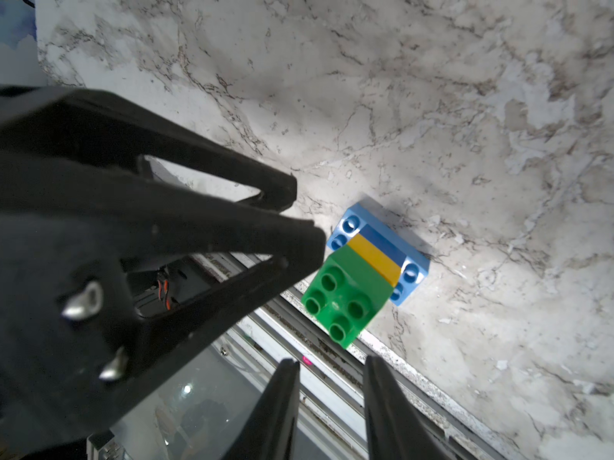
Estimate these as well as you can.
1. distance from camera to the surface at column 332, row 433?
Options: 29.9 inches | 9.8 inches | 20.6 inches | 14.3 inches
9.8 inches
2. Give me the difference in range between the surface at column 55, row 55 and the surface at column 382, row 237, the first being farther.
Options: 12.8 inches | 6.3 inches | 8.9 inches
6.3 inches
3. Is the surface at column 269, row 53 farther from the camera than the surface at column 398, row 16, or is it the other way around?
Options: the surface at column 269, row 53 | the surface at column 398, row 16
the surface at column 269, row 53
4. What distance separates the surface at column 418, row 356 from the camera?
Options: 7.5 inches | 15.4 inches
7.5 inches
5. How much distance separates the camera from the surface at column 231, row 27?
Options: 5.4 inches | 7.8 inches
7.8 inches
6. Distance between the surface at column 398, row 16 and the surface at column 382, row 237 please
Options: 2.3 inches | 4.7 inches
4.7 inches
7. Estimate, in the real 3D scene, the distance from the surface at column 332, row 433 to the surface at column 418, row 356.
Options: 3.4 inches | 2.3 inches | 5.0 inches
5.0 inches
